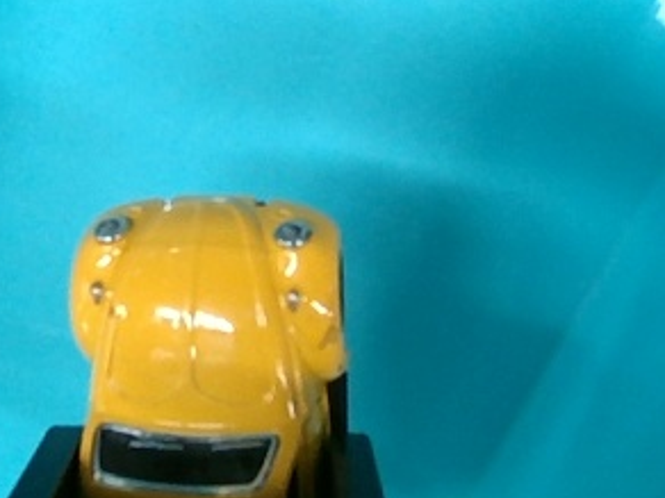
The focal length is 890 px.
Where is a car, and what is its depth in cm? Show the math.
Location: (199, 374)
Edge pixels: (78, 455), (342, 455)
Span in the image = 342 − 78 = 264 px
Physical span ≈ 4.4 cm
Depth = focal length × physical span ÷ span in the image = 890 × 4.4 ÷ 264 = 14.8 cm
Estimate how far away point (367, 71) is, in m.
0.25
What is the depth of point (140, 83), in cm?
26.2
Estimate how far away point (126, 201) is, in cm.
27.2
